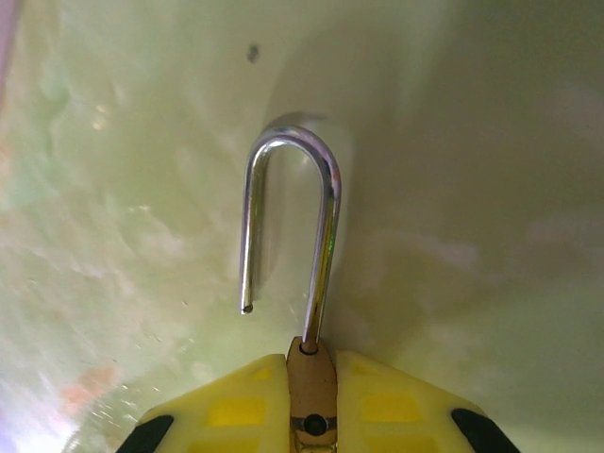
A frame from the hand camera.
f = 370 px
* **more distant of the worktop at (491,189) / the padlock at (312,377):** padlock
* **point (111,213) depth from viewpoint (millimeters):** 121
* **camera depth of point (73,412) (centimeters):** 22.2
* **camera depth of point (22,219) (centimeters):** 15.3
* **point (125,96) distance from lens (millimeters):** 97
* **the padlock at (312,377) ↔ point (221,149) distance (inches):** 2.3
